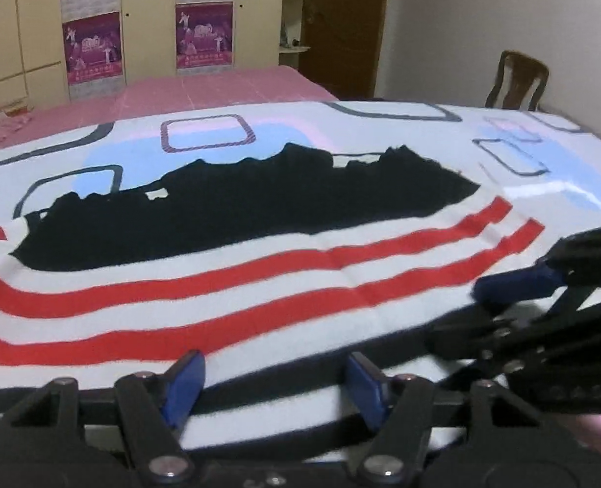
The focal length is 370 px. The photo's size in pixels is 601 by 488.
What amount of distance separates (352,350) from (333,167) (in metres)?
0.216

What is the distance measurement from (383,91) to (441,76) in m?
0.907

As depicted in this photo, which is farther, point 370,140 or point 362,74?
point 362,74

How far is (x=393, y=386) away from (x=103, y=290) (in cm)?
15.8

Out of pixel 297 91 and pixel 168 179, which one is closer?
pixel 168 179

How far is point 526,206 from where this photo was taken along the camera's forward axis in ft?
1.178

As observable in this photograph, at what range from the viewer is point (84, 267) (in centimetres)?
19.4

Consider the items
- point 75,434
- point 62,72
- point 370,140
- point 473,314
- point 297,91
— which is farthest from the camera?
point 62,72

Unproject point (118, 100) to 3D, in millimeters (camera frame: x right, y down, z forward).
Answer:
(-824, -684, 1452)

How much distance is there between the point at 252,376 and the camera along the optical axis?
5.92 inches

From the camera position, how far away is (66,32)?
5.648 feet

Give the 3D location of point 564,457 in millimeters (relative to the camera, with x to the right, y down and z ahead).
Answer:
(55, 41, 50)

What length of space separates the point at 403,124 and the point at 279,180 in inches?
11.56

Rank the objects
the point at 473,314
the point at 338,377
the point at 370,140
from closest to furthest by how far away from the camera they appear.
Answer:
the point at 338,377, the point at 473,314, the point at 370,140

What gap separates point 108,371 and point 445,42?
10.526 ft

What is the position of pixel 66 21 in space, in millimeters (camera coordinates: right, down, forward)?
(-1462, -1496, 1676)

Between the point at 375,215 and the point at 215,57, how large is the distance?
8.157ft

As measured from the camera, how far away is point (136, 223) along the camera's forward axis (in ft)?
0.785

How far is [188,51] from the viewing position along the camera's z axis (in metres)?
2.185

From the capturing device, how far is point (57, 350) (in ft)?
0.472

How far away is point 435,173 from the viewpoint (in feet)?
1.072

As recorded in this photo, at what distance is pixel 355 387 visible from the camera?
0.128m
